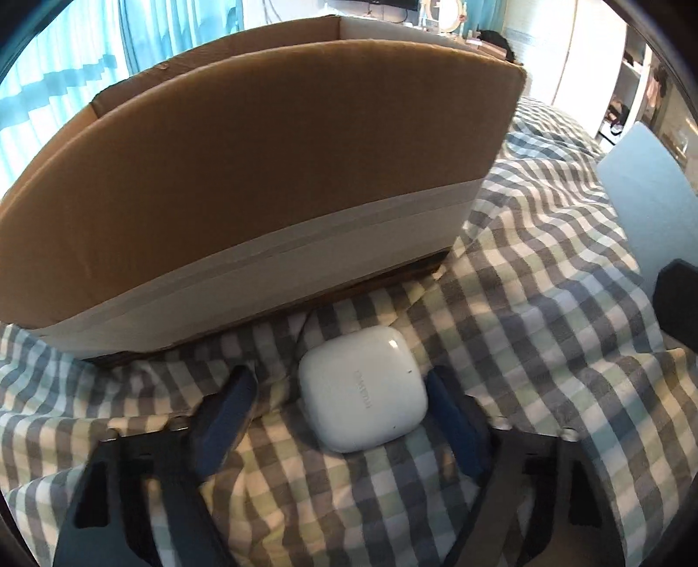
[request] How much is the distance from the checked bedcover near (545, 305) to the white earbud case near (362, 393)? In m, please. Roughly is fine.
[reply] 0.09 m or so.
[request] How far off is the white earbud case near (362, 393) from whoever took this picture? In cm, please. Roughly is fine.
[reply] 10 cm, roughly.
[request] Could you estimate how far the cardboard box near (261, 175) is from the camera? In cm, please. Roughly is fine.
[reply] I'd estimate 5 cm.
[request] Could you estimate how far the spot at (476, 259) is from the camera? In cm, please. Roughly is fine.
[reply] It's 12 cm away.
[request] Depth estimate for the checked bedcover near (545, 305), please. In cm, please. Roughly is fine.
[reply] Estimated at 9 cm.
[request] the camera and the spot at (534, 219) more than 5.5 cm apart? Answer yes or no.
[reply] yes
